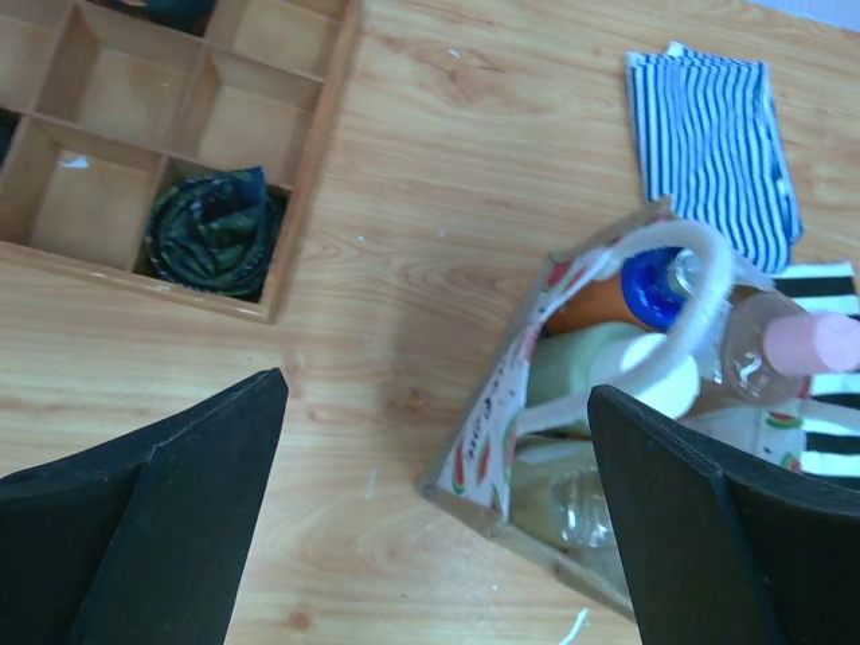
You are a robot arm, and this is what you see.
the pink cap fingertip range - 20.2 cm
TCP to the compartmented wooden tray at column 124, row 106 along tool axis - 28.1 cm
the compartmented wooden tray left/right from fingers - 23.6 cm left
